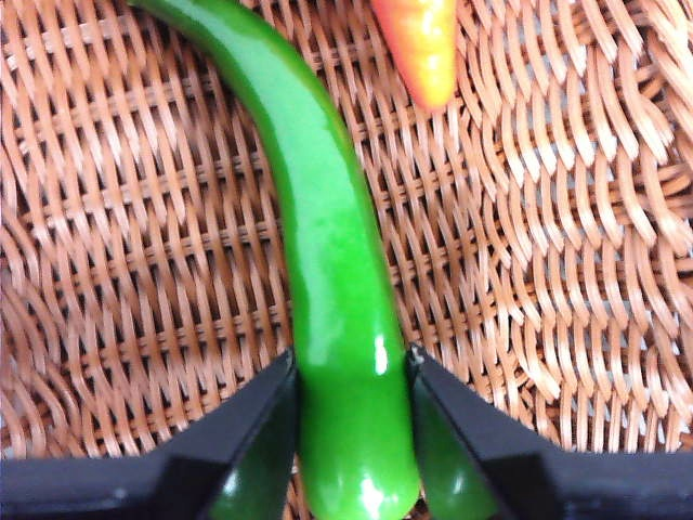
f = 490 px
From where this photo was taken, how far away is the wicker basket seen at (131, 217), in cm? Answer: 14.4
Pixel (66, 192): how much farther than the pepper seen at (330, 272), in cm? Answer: 3.0
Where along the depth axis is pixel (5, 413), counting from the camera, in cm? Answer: 13.9
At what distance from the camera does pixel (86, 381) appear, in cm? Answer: 14.2
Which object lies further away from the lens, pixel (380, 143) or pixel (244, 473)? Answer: pixel (380, 143)
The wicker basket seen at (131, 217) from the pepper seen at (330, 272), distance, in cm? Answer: 6.9
